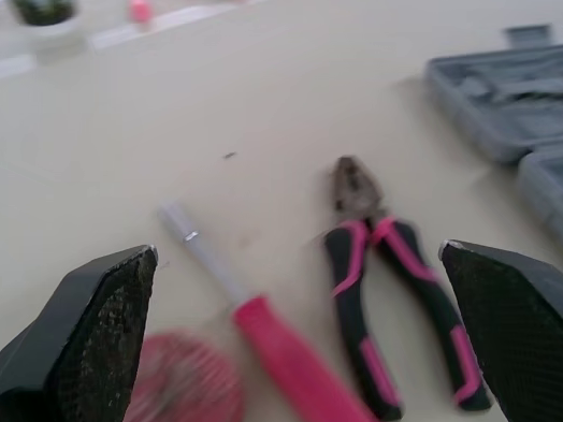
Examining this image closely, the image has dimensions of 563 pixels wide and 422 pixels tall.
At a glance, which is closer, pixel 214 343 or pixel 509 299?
pixel 509 299

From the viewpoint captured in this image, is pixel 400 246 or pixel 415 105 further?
pixel 415 105

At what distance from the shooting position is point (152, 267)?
0.326ft

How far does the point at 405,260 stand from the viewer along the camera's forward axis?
0.205 metres

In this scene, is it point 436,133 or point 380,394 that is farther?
point 436,133

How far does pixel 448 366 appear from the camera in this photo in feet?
0.573

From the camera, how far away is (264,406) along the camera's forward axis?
0.544 feet

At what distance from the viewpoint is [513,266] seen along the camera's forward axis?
0.077 m

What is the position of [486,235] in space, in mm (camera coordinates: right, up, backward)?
(106, -13, -223)

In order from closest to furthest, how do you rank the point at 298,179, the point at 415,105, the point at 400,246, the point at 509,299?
1. the point at 509,299
2. the point at 400,246
3. the point at 298,179
4. the point at 415,105

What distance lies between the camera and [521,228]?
22.7cm

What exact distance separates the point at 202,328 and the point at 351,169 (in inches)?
5.06

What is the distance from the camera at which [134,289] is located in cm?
8.6

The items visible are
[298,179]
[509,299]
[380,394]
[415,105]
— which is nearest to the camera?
[509,299]

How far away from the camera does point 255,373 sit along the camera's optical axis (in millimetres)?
175

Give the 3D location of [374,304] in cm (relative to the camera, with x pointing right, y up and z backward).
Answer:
(4.4, -4.4, -20.1)

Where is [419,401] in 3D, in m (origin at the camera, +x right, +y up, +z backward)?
(0.055, -0.075, -0.169)

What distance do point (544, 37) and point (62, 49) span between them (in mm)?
455

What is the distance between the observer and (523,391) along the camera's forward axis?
0.074 m

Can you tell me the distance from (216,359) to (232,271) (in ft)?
0.177

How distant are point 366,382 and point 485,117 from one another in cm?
20.5

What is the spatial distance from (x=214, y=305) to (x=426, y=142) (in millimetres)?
178

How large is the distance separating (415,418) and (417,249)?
77mm
